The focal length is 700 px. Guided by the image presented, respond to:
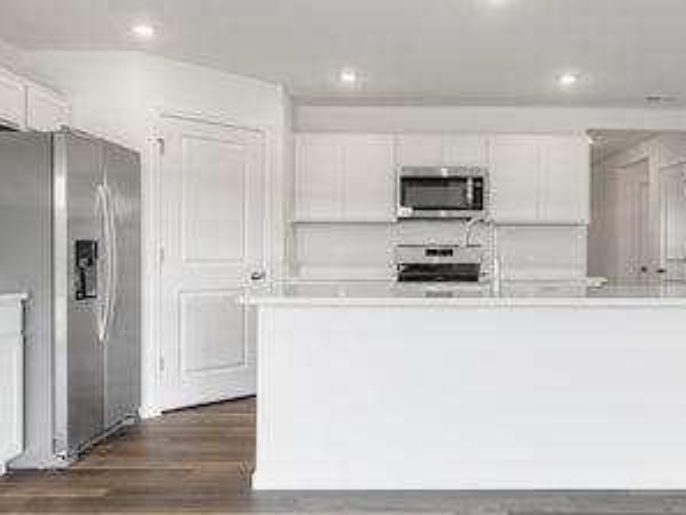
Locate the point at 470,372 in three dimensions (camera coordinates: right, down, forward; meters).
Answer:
(0.59, 0.53, 3.19)

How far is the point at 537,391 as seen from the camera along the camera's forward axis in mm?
3171

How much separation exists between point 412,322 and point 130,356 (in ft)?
6.57

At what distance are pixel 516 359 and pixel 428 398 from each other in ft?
1.44

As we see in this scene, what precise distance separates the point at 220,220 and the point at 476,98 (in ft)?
7.39

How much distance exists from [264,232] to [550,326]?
107 inches

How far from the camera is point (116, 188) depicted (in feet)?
13.8

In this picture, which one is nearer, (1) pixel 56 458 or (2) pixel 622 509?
(2) pixel 622 509

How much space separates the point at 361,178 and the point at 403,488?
306cm

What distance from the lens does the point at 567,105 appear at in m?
5.77

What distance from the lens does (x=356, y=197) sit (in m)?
5.75

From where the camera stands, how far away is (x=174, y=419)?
4.66 metres

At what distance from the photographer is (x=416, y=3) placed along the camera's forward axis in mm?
3522

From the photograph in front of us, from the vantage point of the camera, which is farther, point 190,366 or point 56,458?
point 190,366

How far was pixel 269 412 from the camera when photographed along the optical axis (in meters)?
3.28

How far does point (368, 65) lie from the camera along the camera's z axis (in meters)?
4.76

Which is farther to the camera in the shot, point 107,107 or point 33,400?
point 107,107

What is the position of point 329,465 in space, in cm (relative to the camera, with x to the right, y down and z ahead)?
(-5, 95, 325)

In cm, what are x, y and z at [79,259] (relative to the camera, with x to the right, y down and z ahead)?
(-135, 1, 379)

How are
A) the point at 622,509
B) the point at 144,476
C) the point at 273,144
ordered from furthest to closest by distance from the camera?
the point at 273,144 > the point at 144,476 > the point at 622,509

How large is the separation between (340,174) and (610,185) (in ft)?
14.4

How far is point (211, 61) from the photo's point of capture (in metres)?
4.83

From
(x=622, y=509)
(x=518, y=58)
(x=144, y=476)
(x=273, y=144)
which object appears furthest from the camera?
(x=273, y=144)
